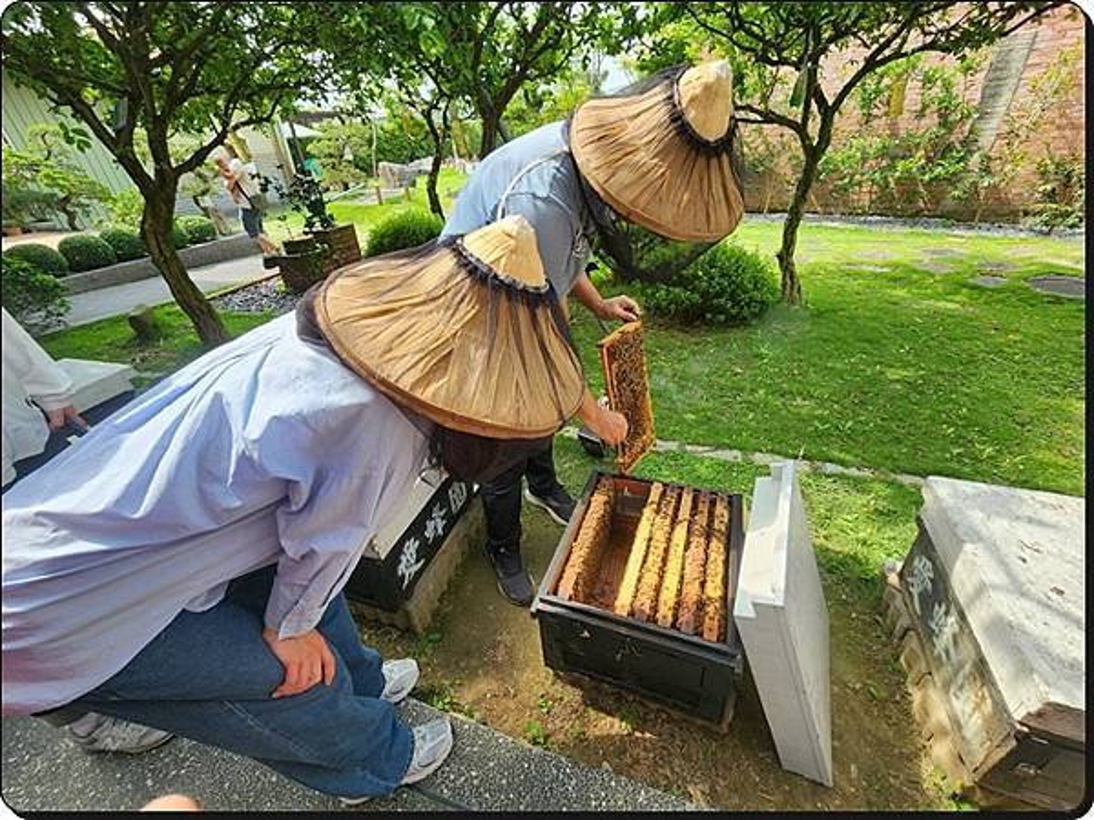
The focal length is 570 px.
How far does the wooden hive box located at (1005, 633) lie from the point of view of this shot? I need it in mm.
873 mm
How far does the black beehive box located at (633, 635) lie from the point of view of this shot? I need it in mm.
1061 mm
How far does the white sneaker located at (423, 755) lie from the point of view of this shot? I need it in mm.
1075 mm
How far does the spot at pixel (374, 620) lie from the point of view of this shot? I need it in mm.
1410 mm
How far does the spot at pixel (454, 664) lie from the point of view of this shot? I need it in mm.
1309 mm
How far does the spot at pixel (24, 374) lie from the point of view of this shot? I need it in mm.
628 mm
